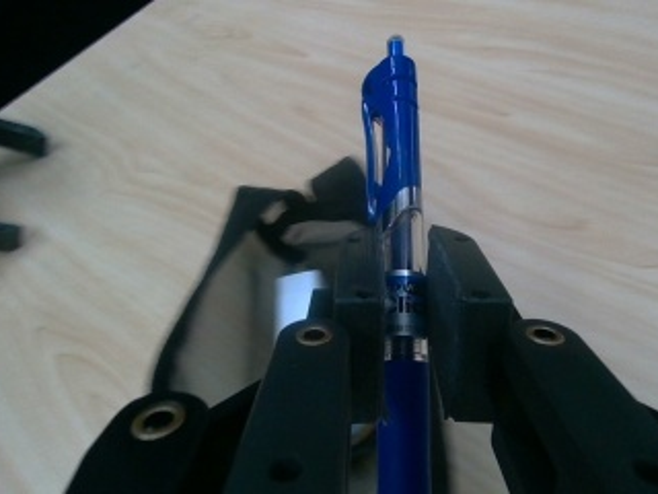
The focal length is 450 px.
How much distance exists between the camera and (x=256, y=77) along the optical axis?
1.224 ft

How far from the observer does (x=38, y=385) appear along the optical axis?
0.26 metres

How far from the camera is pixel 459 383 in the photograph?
0.257 feet

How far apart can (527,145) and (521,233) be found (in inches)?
2.61

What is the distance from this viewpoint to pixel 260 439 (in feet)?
0.17

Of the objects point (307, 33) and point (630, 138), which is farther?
point (307, 33)

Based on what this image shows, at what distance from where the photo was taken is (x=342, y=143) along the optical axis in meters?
0.31

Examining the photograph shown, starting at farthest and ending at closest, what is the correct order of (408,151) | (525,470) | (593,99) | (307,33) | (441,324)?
1. (307,33)
2. (593,99)
3. (408,151)
4. (441,324)
5. (525,470)

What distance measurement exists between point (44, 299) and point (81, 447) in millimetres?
106

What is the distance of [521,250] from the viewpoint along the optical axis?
231mm

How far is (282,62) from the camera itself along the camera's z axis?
0.38m

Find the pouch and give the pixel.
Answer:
(264, 219)

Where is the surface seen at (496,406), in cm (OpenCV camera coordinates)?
(2.9, 2.8, 7.6)

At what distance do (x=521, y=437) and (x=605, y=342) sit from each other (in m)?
0.16

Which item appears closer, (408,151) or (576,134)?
(408,151)

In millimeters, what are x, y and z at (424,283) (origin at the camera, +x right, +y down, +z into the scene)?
(22, 8, 103)

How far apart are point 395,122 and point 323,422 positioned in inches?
3.67

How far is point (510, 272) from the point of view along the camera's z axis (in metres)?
0.23
